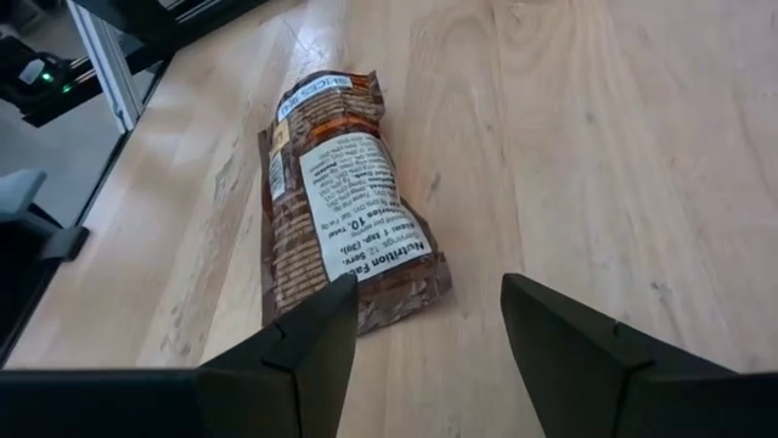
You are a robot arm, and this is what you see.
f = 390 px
Input: Tell me which way, left or right, the TCP should go for the packet.
Output: Left.
Input: By how much should the gripper move forward to bring its tips level with the packet? Answer in mm.
Output: 43 millimeters.
